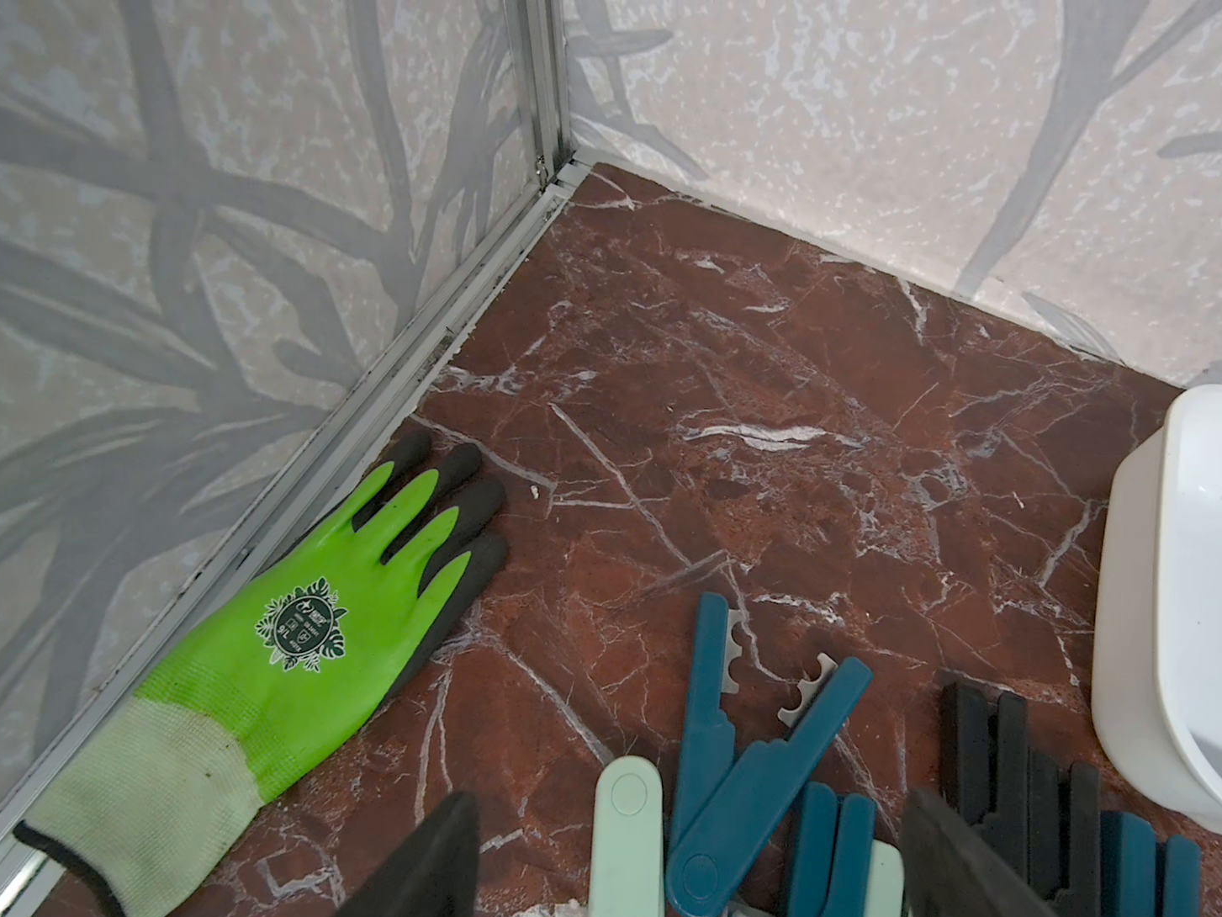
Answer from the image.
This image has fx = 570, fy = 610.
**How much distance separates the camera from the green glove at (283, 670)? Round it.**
28 centimeters

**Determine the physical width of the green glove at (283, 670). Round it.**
9 centimeters

